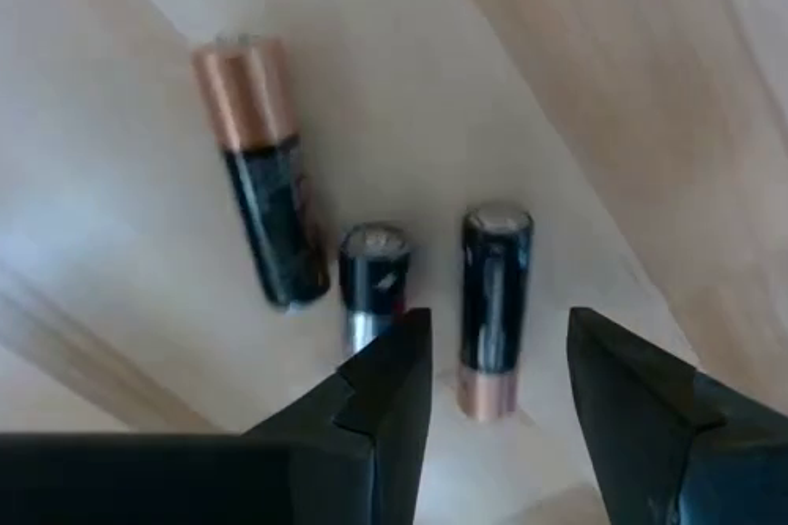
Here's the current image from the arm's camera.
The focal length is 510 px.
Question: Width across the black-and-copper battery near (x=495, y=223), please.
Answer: Side to side, the width of the black-and-copper battery near (x=495, y=223) is about 0.5 inches.

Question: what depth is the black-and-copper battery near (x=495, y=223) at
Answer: Looking through the camera, the black-and-copper battery near (x=495, y=223) is about 3.8 inches away.

